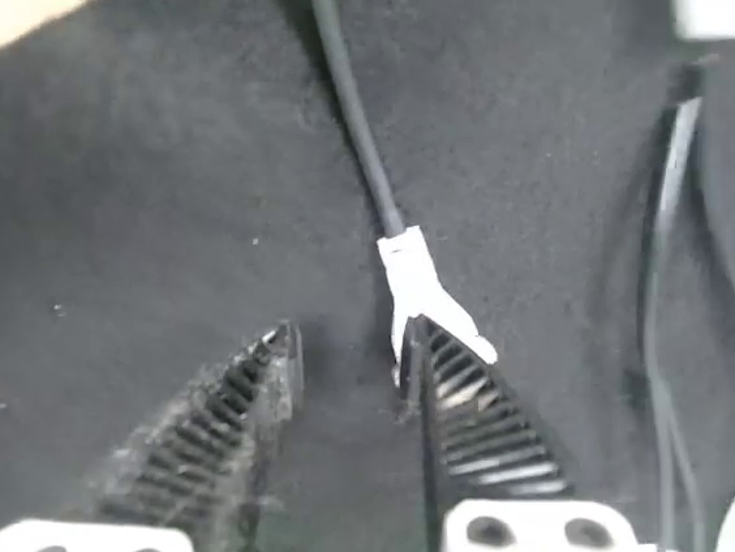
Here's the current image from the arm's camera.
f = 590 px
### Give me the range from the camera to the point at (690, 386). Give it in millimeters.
175 millimeters, roughly.

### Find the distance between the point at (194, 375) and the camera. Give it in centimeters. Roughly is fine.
Estimated at 15 centimeters.

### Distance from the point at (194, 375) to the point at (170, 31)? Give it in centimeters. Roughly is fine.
approx 8 centimeters

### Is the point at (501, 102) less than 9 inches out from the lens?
yes

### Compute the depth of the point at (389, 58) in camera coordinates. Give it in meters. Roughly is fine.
About 0.13 meters from the camera.

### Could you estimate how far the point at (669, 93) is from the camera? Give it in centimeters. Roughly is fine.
The camera is 14 centimeters from the point at (669, 93).

